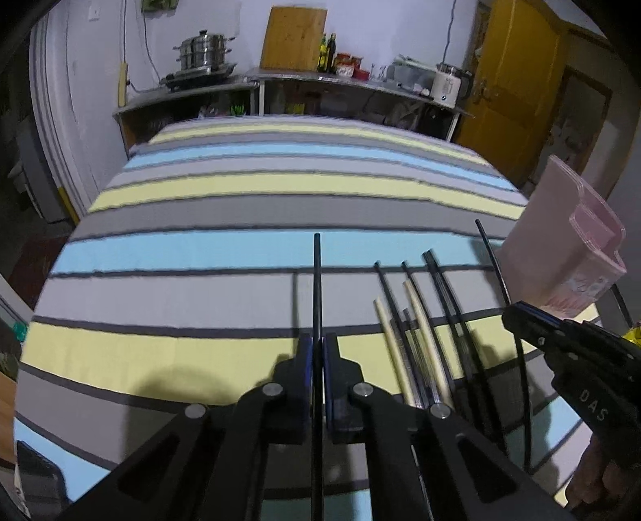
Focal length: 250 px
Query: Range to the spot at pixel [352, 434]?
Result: Roughly 6.5 cm
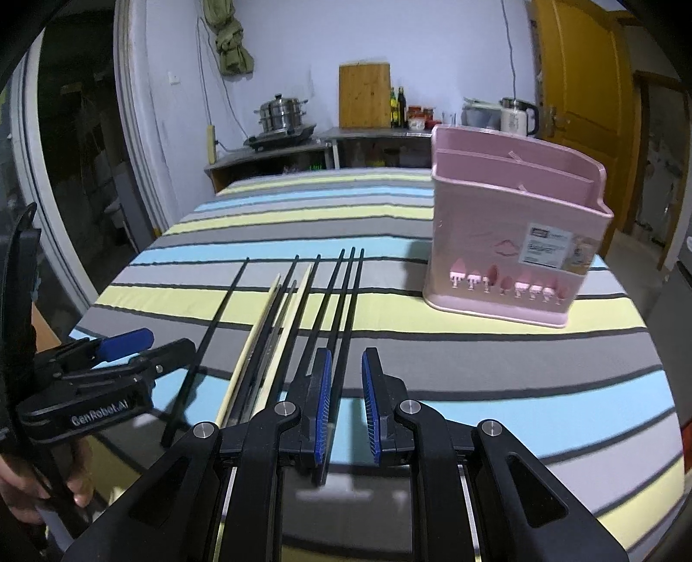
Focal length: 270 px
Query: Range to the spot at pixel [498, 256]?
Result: Roughly 17.0 cm
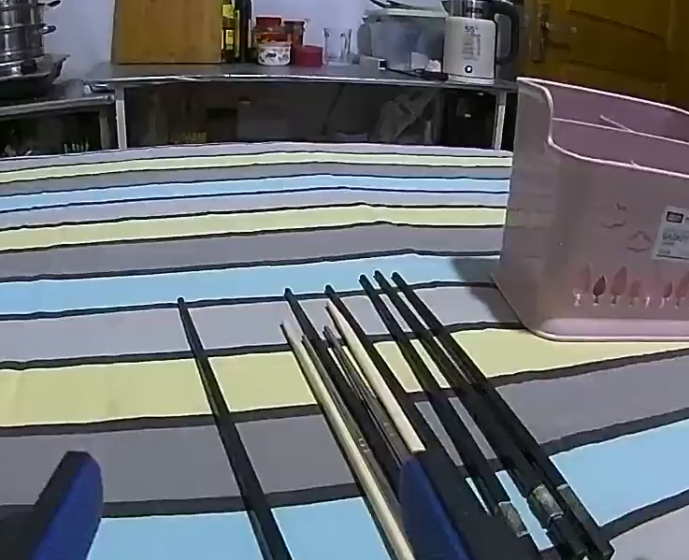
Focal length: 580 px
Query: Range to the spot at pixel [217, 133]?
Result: Roughly 163.0 cm
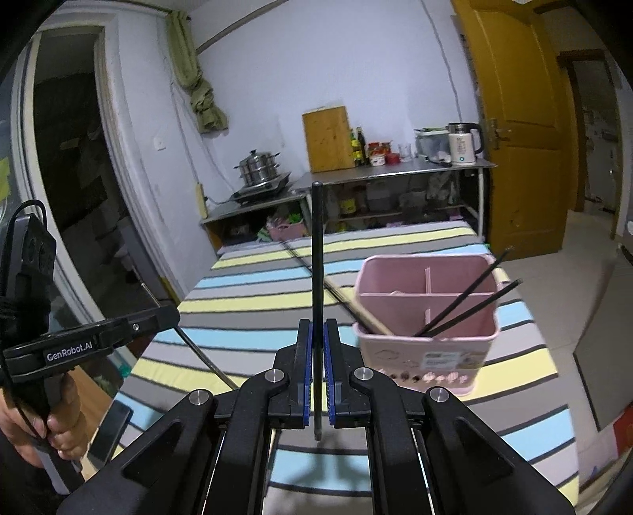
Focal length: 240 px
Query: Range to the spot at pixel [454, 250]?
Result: Roughly 48.1 cm
